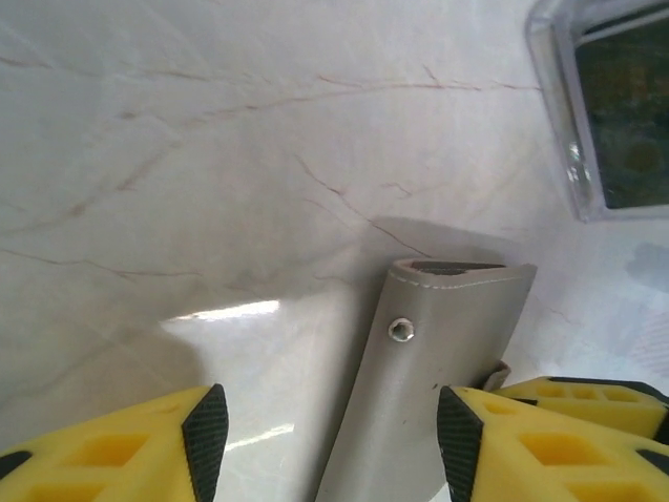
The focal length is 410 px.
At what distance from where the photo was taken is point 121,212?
74mm

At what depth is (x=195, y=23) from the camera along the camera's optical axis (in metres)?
0.071

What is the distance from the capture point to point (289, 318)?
0.105 m

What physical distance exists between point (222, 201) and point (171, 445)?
46 millimetres

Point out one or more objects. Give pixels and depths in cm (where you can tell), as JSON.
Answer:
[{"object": "clear tray", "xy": [561, 116]}, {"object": "card holder", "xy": [419, 398], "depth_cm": 12.2}]

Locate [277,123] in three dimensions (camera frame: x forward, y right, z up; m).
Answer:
(0.086, -0.012, 0.027)

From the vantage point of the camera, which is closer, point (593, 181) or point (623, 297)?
point (593, 181)

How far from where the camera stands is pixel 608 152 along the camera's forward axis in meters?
0.150

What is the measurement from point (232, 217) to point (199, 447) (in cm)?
4.5

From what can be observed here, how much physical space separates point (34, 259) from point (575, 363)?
0.923ft

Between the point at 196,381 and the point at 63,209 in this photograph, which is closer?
the point at 63,209

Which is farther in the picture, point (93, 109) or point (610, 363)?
point (610, 363)

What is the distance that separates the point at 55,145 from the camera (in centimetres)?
6.4

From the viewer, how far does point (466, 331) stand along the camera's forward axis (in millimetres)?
128

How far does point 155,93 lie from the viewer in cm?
7.0

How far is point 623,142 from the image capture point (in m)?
0.143

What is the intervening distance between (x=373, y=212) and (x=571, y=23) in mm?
84

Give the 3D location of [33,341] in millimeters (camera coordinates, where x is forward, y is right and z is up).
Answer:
(72, -54, -16)
